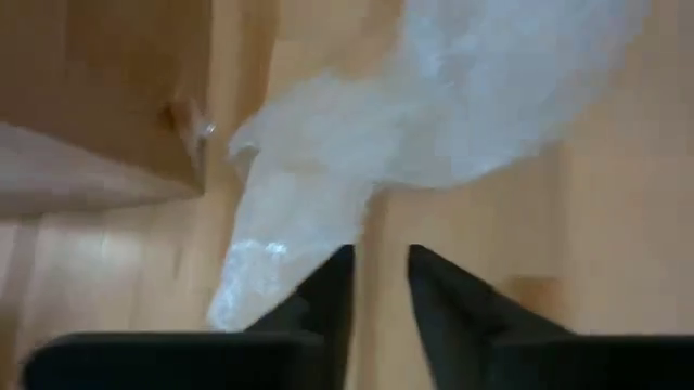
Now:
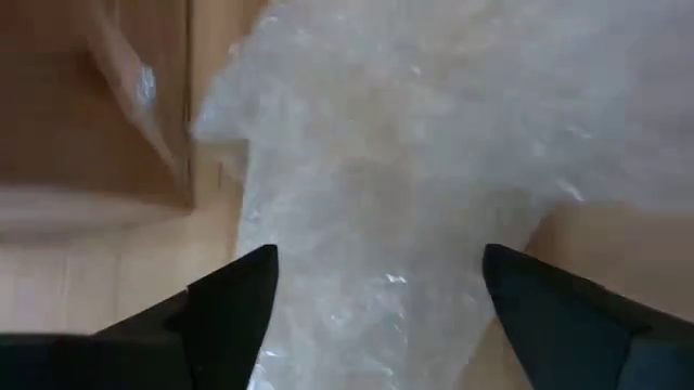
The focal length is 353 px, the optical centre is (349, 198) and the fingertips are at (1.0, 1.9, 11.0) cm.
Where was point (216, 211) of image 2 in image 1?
[217, 194]
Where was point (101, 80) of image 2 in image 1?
[172, 120]
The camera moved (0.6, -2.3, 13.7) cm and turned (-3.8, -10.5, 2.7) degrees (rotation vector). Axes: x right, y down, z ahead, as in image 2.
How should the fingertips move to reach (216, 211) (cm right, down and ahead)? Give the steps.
In image 1: (217, 194)
Lens distortion: small
Corrected for the turn = (217, 194) rotated by (3.8, 10.5, -2.7) degrees = (286, 176)
Parallax in x = 286 - 216 = 70 px
Pixels from centre = 286 - 349 = -63 px
Depth = (focal length · move right - pixels from centre · move ahead) / parallax = (353 · 0.6 - (-63) · 13.7) / 70 = (211.8 - (-863.1)) / 70 = 1074.9 / 70 = 15.4 cm
Right of the camera = (x - centre x) · depth / focal length = (216 - 349) · 15.4 / 353 = -5.8 cm
Down from the camera = (y - centre y) · depth / focal length = (211 - 198) · 15.4 / 353 = 0.6 cm
Offset = (right, down, depth) - fingertips = (-5.8, 0.6, 15.4) - (1.0, 1.9, 11.0) = (-6.8, -1.3, 4.4) cm
If I closed now, would that point be between the fingertips? no
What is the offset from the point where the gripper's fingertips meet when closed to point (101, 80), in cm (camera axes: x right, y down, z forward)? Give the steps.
In image 1: (172, 120)
Lens distortion: small
Corrected for the turn = (172, 120) rotated by (3.8, 10.5, -2.7) degrees = (241, 108)
Parallax in x = 241 - 101 = 140 px
Pixels from centre = 241 - 349 = -108 px
Depth = (focal length · move right - pixels from centre · move ahead) / parallax = (353 · 0.6 - (-108) · 13.7) / 140 = (211.8 - (-1479.6)) / 140 = 1691.4 / 140 = 12.1 cm
Right of the camera ≈ -8.7 cm
Down from the camera ≈ -4.1 cm
Offset = (right, down, depth) - fingertips = (-8.7, -4.1, 12.1) - (1.0, 1.9, 11.0) = (-9.7, -6.0, 1.1) cm
If I closed now, would that point be between the fingertips? no
